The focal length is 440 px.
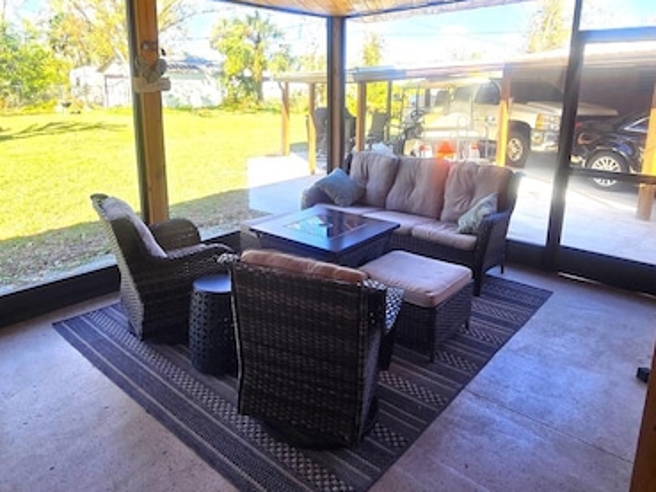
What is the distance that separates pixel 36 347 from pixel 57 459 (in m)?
1.10

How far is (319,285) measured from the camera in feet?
6.08

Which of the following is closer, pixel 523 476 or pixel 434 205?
pixel 523 476

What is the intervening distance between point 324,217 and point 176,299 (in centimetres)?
146

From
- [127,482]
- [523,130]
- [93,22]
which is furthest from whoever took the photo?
[523,130]

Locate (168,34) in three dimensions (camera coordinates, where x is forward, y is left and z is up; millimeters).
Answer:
(3587, 1429, 1888)

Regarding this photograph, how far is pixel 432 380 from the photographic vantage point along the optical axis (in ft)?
8.97

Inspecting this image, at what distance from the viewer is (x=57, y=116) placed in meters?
3.20

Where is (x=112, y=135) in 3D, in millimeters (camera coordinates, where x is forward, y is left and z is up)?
(3504, 1833, 943)

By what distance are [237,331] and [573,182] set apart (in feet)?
11.0

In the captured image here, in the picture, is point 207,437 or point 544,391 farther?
point 544,391

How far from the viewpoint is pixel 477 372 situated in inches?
112

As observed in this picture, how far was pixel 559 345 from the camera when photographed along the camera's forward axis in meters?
3.15

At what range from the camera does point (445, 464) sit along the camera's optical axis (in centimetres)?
220

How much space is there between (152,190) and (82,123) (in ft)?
2.59

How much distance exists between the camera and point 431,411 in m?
2.50

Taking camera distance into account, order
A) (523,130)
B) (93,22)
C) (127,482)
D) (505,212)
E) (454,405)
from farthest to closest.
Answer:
(523,130), (505,212), (93,22), (454,405), (127,482)

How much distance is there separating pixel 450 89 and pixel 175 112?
10.9 ft

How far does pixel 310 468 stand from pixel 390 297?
2.84 ft

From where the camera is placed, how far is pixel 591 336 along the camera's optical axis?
3.27 metres

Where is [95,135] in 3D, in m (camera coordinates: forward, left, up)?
(3.43, 1.95, 0.93)

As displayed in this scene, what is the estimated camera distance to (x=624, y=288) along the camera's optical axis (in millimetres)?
3970
